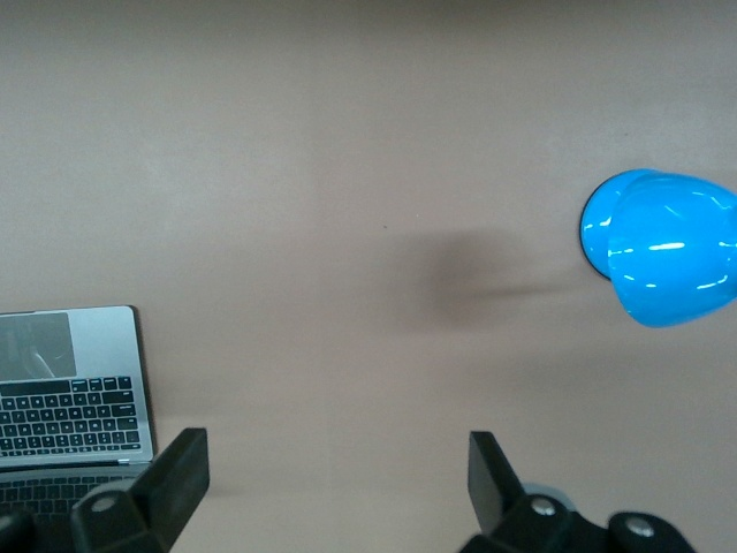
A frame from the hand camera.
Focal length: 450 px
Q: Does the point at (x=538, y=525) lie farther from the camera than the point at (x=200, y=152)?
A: No.
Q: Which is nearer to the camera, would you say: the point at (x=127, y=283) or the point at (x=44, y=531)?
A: Comparing the point at (x=127, y=283) with the point at (x=44, y=531), the nearer to the camera is the point at (x=44, y=531).
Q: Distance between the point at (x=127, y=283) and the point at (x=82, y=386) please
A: From the point at (x=127, y=283) to the point at (x=82, y=386) it is 5.9 inches.
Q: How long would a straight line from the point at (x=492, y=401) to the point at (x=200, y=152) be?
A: The 3D distance between the point at (x=492, y=401) and the point at (x=200, y=152) comes to 19.0 inches.
